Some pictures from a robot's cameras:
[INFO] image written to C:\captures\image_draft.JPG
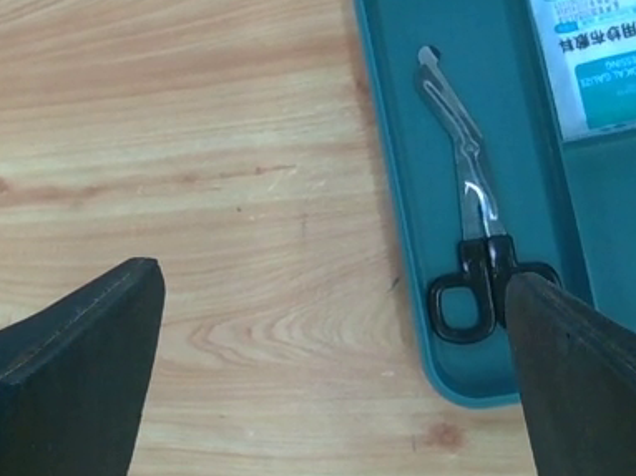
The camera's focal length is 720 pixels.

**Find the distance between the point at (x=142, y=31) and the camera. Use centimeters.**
38.4 cm

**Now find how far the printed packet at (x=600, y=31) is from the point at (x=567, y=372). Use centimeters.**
26.7 cm

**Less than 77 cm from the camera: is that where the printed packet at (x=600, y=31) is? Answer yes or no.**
yes

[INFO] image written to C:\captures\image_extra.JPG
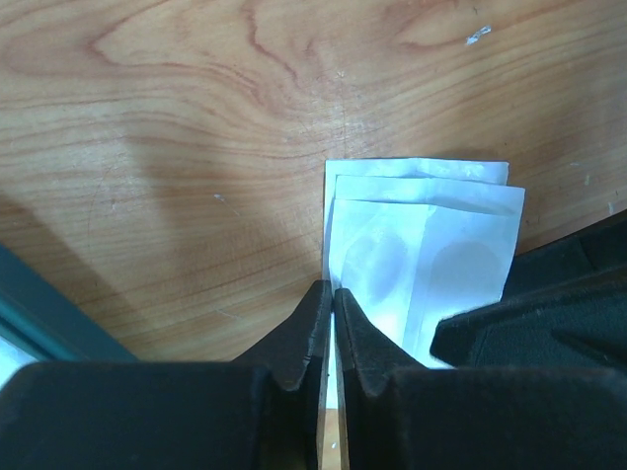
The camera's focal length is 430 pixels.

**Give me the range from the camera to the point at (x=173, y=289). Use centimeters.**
13.8 cm

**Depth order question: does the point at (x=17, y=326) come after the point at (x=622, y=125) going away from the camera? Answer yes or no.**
no

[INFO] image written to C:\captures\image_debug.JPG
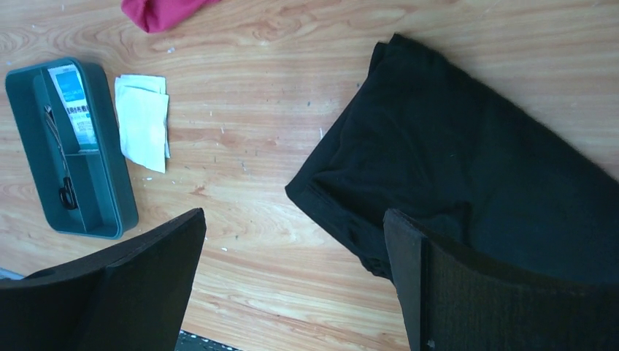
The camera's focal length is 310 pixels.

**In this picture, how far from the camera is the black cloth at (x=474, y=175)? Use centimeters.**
20.3 cm

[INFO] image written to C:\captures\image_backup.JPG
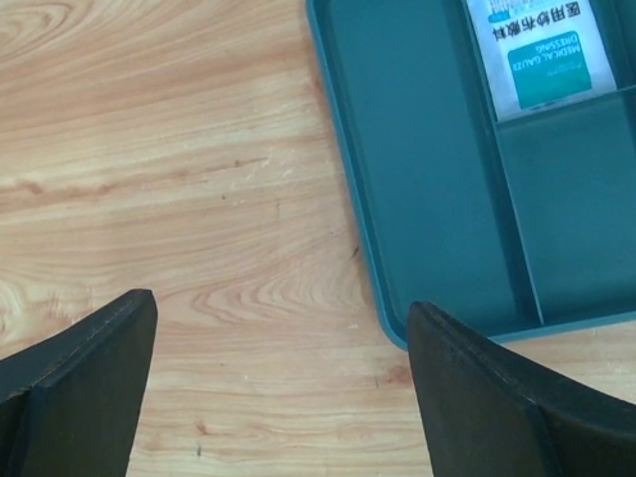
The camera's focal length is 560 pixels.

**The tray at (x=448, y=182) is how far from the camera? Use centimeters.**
31.2 cm

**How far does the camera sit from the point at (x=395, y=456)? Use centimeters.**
32.2 cm

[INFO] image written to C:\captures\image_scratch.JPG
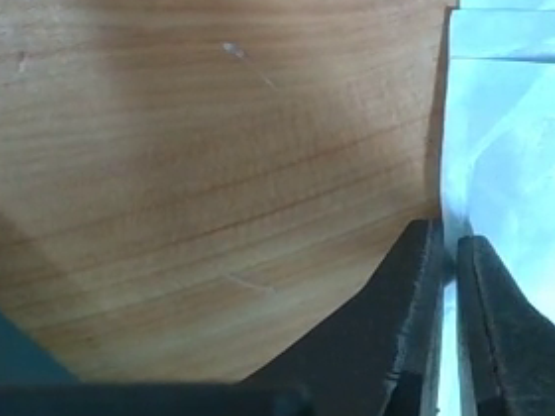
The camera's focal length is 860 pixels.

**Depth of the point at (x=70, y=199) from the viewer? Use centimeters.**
14.0 cm

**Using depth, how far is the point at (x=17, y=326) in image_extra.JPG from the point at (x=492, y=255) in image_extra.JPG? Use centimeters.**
14.3 cm

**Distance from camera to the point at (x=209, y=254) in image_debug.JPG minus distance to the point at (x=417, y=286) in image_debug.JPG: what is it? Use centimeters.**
26.2 cm

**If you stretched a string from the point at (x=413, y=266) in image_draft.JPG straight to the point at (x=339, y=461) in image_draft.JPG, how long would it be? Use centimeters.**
10.3 cm

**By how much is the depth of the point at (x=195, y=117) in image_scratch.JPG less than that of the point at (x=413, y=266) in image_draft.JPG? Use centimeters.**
19.4 cm

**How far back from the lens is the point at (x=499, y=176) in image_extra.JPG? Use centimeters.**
15.0 cm

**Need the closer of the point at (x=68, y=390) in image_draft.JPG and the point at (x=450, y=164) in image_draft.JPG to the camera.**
the point at (x=68, y=390) in image_draft.JPG

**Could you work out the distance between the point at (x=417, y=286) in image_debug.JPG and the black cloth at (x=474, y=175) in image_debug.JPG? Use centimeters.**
12.8 cm

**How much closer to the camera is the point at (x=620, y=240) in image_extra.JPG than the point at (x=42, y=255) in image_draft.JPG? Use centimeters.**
25.4 cm

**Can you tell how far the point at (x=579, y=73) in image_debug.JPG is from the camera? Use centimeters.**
19.8 cm

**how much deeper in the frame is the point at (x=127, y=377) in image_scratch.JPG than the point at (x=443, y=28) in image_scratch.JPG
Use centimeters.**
2.8 cm

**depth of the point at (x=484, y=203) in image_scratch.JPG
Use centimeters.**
14.4 cm

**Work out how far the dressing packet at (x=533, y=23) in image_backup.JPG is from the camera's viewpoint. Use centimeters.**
29.6 cm

